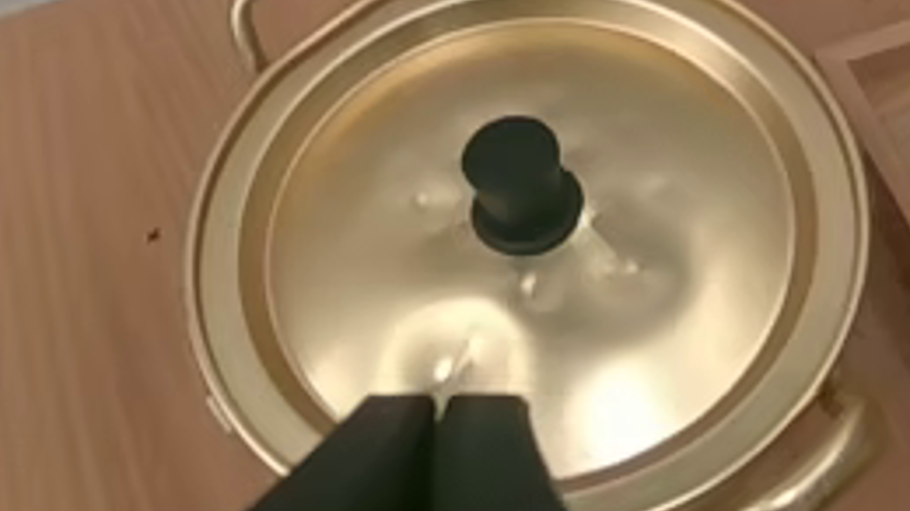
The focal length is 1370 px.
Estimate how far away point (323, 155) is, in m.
0.36
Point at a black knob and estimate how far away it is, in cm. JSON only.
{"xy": [530, 204], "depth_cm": 31.9}
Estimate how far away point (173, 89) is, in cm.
46.9
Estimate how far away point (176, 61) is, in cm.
47.6
